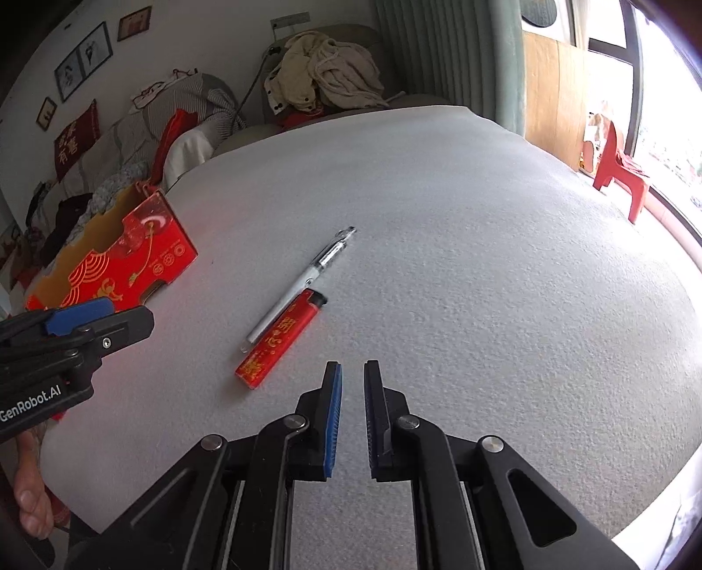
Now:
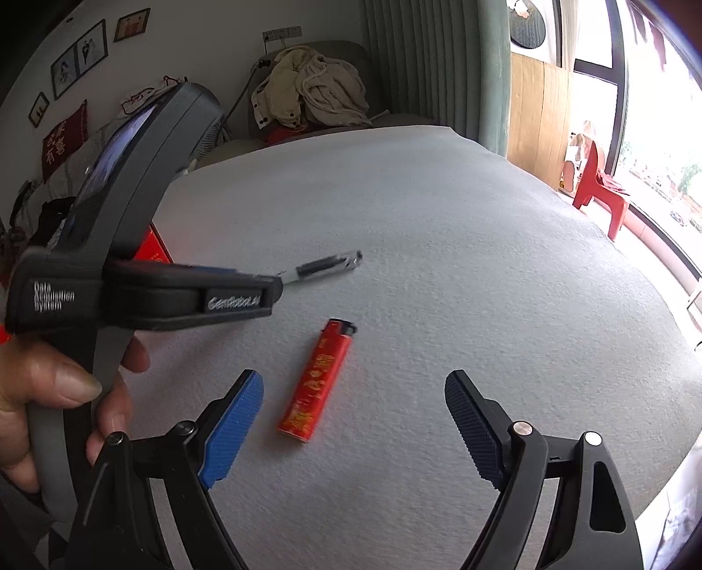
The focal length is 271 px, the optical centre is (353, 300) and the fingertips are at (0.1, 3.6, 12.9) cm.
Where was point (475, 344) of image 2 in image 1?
[493, 320]
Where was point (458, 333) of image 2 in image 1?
[475, 308]
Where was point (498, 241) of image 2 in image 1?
[516, 219]
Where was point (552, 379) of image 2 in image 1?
[568, 357]
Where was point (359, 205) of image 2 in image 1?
[372, 186]
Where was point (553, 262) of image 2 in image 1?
[571, 241]
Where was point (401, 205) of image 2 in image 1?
[417, 185]
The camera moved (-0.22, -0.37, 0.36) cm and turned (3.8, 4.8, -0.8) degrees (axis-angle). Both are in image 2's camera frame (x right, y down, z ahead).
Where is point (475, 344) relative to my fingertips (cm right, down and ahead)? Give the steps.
Match in image 1: (493, 320)
Lens distortion: too large to triangulate
Depth ≈ 15.9 cm
Right of the camera ≈ 7.8 cm
Down from the camera ≈ 2.8 cm
Offset = (right, down, depth) - fingertips = (7.8, 2.8, 15.9) - (0.1, 3.6, 12.9) = (7.7, -0.8, 3.0) cm
If I closed now, would that point be between the fingertips? no
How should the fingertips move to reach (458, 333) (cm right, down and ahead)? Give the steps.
Match in image 1: (475, 308)
Lens distortion: small
Corrected for the turn = (475, 308) rotated by (-3.8, -4.8, 0.8) degrees = (449, 327)
Parallax in x = 449 - 458 = -9 px, too small to triangulate
Depth ≈ 16.7 cm
Right of the camera ≈ 6.9 cm
Down from the camera ≈ 2.2 cm
Offset = (right, down, depth) - fingertips = (6.9, 2.2, 16.7) - (0.1, 3.6, 12.9) = (6.8, -1.4, 3.8) cm
If I closed now, would that point be between the fingertips? no
